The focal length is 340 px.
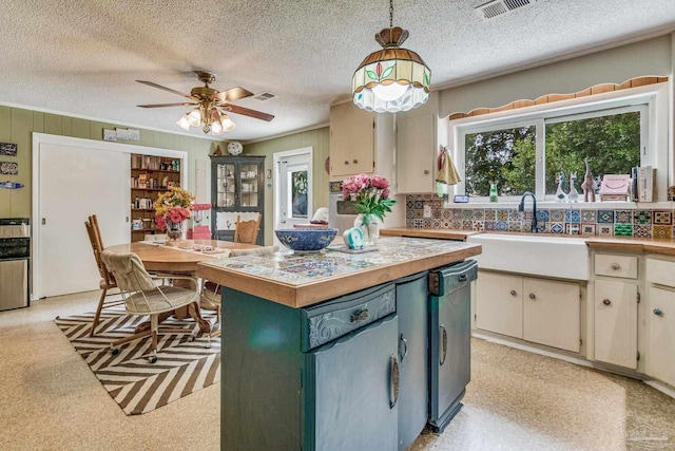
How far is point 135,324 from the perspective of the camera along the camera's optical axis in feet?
10.8

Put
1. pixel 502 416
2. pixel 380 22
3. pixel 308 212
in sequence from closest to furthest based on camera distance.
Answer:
pixel 502 416 → pixel 380 22 → pixel 308 212

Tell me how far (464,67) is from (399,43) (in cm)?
165

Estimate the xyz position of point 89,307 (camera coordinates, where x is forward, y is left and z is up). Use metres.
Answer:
(3.88, 2.82, -0.94)

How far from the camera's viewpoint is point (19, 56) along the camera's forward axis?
271 centimetres

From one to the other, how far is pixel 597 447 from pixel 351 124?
3210mm

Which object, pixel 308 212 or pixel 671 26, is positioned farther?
pixel 308 212

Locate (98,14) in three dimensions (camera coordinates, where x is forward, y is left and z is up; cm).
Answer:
(212, 148, 131)

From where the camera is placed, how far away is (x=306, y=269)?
3.84 feet

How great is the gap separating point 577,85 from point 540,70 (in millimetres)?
321

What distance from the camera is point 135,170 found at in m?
5.71

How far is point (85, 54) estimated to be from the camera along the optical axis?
105 inches

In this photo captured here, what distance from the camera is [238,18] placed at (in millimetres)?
2180

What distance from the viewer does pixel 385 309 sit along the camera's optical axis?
1275 millimetres

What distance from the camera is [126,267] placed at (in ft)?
7.45

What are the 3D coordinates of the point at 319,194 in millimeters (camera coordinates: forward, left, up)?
(4914, 266, 441)

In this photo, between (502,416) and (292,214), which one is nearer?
(502,416)

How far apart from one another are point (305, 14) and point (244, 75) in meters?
1.18

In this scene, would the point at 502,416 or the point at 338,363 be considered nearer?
the point at 338,363

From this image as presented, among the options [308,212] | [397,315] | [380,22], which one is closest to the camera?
[397,315]

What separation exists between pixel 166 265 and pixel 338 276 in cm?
182

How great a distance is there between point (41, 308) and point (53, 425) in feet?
9.08

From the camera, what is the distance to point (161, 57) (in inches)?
107
